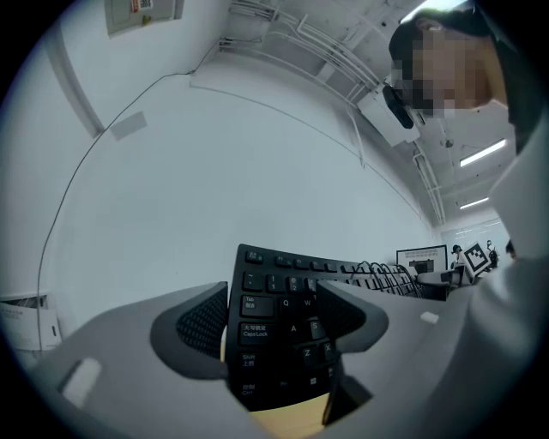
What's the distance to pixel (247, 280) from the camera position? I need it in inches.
I'd estimate 3.7 inches.
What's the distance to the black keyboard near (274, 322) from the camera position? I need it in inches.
I'd estimate 3.2 inches.
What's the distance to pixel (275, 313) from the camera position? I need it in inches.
I'd estimate 3.4 inches.
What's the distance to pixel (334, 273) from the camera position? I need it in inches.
I'd estimate 4.6 inches.
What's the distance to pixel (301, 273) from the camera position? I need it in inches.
I'd estimate 4.3 inches.
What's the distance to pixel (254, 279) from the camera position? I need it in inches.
I'd estimate 3.8 inches.
